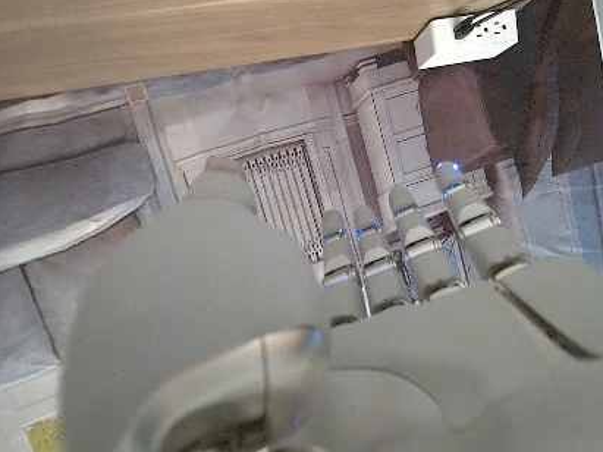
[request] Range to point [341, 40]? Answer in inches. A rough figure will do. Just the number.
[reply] 19
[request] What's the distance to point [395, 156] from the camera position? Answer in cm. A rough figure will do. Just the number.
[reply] 54
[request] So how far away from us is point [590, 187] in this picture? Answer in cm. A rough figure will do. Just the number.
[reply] 55
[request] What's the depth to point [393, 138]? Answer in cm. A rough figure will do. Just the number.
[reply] 54
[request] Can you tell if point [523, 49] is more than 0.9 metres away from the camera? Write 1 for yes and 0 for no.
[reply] 0
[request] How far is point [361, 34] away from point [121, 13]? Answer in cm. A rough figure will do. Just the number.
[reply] 30
